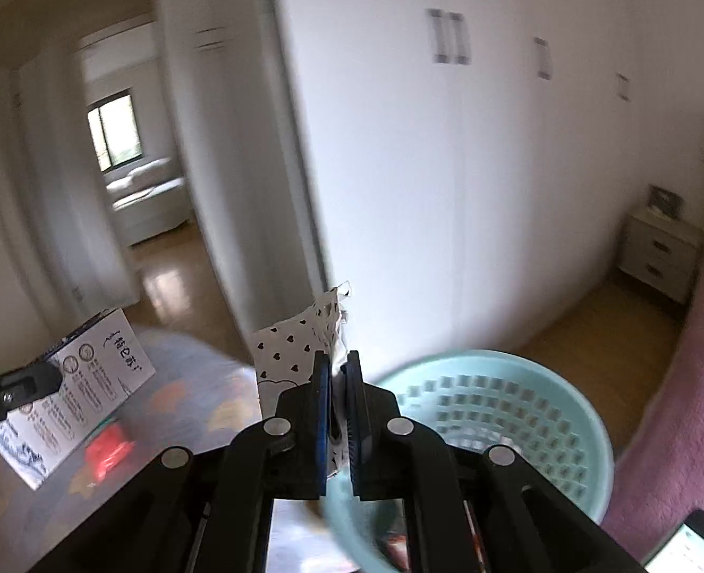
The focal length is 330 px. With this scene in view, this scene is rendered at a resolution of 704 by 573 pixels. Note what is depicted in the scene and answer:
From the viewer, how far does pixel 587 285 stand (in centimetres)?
141.2

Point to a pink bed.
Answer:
(700, 391)

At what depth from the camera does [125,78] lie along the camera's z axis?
3.280 meters

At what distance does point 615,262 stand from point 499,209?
1441mm

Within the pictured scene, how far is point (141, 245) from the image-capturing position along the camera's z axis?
10.544ft

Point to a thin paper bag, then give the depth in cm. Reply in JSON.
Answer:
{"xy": [298, 350], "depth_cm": 14.3}

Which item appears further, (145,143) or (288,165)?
(145,143)

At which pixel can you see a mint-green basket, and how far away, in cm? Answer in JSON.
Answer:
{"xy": [559, 404], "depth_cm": 28.4}

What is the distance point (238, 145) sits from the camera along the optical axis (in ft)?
3.176

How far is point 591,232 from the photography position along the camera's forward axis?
1.192 meters

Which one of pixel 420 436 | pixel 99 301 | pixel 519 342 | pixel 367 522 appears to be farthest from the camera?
pixel 99 301

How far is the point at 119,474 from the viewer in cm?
22.2

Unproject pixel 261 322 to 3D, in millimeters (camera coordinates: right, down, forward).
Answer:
(-370, 148, 1297)

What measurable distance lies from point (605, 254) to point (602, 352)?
0.612 metres

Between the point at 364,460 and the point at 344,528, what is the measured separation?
19.0 centimetres

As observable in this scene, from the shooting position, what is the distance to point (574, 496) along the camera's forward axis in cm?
21.2

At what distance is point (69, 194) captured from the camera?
5.092 ft

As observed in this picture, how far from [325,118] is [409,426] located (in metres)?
0.515

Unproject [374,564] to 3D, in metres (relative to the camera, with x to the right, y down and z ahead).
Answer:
(0.019, 0.199, 0.171)

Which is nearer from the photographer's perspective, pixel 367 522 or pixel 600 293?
pixel 367 522
